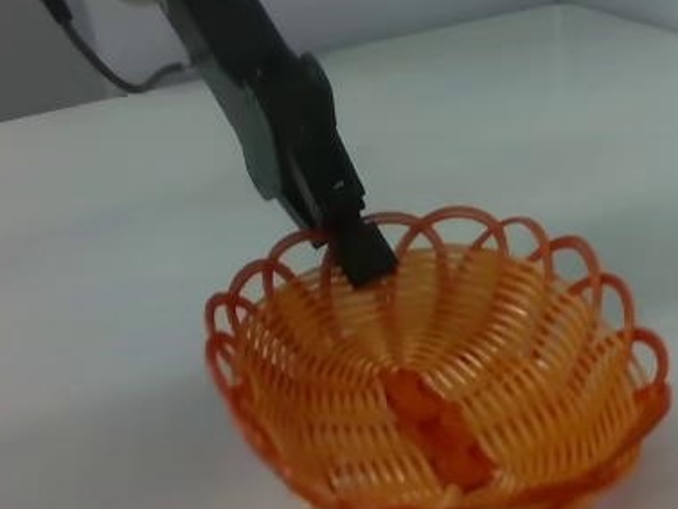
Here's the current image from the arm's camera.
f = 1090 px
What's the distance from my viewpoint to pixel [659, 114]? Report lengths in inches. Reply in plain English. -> The range from the camera to pixel [659, 114] is 25in.
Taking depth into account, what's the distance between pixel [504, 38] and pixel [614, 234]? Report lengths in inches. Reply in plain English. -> The segment joining pixel [504, 38] and pixel [614, 234] has a length of 16in.
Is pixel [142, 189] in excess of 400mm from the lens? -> yes
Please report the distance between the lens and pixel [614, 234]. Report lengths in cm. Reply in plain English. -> Seen from the camera, pixel [614, 234] lies at a depth of 49cm.
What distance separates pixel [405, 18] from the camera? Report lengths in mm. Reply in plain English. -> The distance between the lens and pixel [405, 18] is 934mm.
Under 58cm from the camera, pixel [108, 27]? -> no
